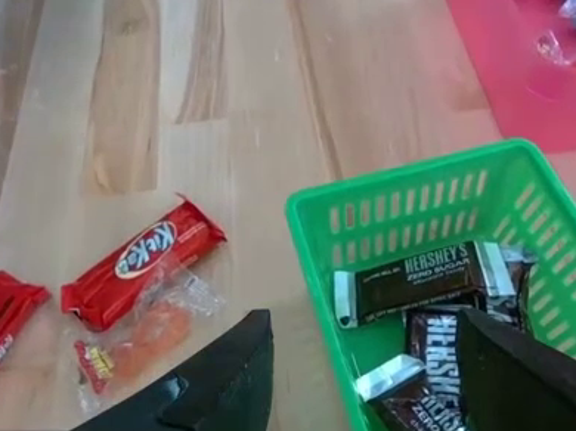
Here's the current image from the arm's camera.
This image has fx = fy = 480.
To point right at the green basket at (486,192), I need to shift 2.4 in right and 0.2 in up.
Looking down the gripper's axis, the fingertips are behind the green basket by 4.9 in.
